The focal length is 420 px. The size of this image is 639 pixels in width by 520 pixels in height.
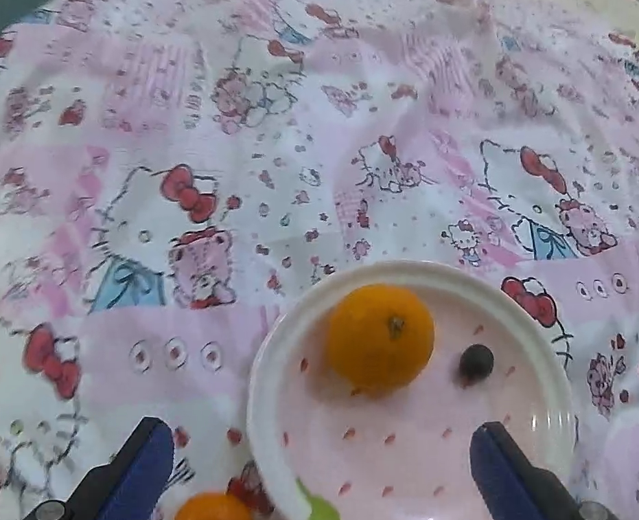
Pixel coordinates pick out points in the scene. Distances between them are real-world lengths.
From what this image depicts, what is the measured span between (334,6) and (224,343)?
49.4 centimetres

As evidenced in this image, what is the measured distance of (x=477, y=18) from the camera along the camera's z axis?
47.1cm

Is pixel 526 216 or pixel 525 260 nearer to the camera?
pixel 525 260

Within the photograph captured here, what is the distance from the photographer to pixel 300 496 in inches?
7.66

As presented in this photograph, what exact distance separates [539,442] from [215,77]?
1.403ft

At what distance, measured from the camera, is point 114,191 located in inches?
12.05

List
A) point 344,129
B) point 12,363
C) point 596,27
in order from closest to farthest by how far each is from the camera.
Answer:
point 12,363
point 344,129
point 596,27

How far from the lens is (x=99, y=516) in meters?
0.062

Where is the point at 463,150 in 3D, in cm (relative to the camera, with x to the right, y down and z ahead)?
(13.5, -10.6, 37.8)

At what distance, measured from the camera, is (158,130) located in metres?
0.356

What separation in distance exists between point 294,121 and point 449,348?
22.7 centimetres

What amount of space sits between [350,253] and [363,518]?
0.175 meters

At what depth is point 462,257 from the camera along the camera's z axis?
0.305m

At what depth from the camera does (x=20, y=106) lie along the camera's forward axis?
1.030 feet

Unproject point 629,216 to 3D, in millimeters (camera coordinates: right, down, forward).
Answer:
(291, -51, 320)

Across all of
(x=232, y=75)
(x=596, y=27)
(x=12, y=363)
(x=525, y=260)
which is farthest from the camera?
(x=596, y=27)

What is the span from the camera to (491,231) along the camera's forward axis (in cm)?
32.1

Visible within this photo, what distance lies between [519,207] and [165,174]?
0.979 ft

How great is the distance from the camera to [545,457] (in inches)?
8.31

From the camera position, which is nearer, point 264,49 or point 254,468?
point 254,468

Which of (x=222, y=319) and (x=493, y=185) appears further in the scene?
(x=493, y=185)

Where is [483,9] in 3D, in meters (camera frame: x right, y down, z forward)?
(0.218, -0.348, 0.473)

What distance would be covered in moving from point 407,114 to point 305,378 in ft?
0.872
